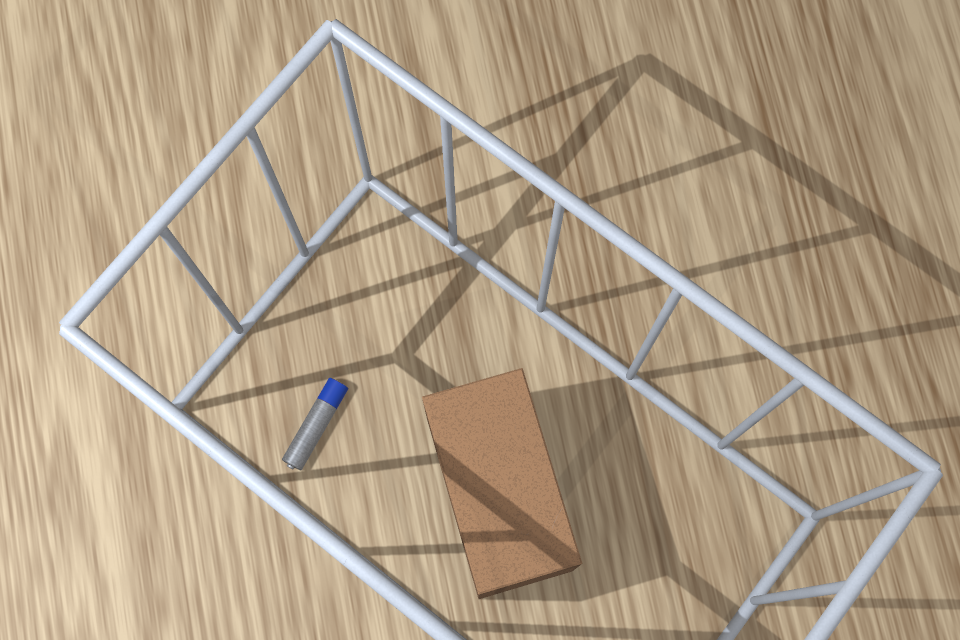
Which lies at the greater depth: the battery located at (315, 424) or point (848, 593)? battery located at (315, 424)
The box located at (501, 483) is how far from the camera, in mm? 553
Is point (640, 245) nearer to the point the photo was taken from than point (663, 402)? yep
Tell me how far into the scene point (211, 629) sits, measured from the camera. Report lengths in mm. 600
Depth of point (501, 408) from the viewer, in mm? 560
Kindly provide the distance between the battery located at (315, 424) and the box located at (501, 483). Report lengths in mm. 105
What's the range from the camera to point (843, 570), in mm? 607
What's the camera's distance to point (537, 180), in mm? 469
